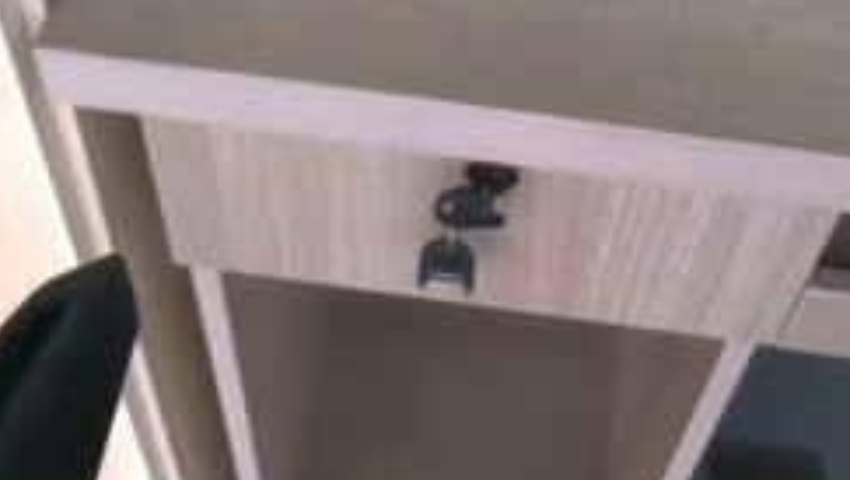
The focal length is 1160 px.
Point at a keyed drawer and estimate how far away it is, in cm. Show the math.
Location: (613, 250)
Edges: (160, 188), (805, 275)
Apparent size = √((805 - 160)² + (275 - 188)²) = 651 px
Actual size ≈ 28.8 cm
Distance from the camera = focal length × actual size / apparent size = 1160 × 28.8 / 651 = 51.3 cm
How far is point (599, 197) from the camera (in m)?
0.480
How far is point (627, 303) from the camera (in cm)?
53.9
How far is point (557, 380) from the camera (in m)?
1.050
